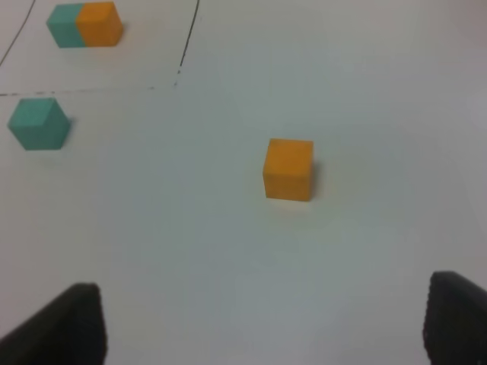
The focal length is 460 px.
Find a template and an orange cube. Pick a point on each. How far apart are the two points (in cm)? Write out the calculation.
Template: at (83, 24), depth ≈ 57.2 cm
Orange cube: at (289, 169), depth ≈ 39.4 cm
Offset in the image plane ≈ 29.8 cm
Depth offset = 57.2 - 39.4 = 17.8 cm
Straight-line distance = √(offset in the image plane² + depth offset²) = √(29.8² + 17.8²) = 34.7 cm
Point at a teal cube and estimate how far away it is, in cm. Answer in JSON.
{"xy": [37, 122], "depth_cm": 47.3}
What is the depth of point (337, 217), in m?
0.406
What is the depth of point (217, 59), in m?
0.561
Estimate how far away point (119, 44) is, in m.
0.600
